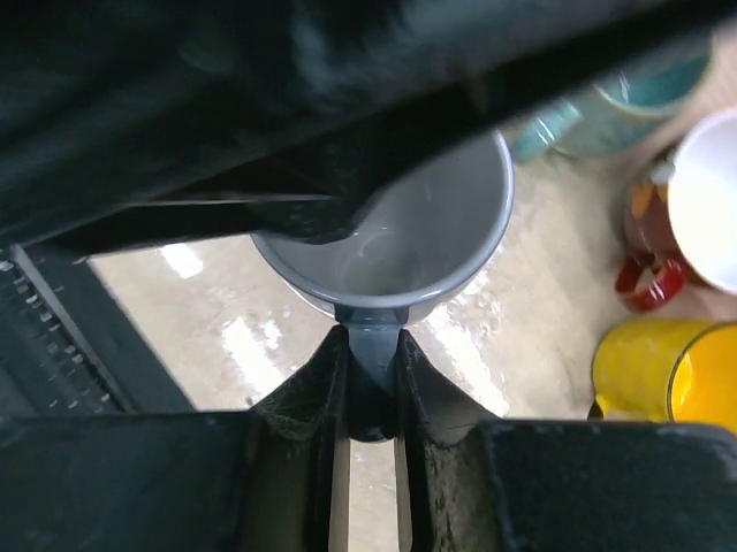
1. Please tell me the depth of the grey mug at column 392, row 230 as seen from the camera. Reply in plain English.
Looks like 173 mm.
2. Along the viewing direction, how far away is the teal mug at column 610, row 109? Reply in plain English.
Its depth is about 255 mm.
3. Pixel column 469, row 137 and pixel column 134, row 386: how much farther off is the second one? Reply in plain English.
Pixel column 134, row 386 sits 247 mm further back.
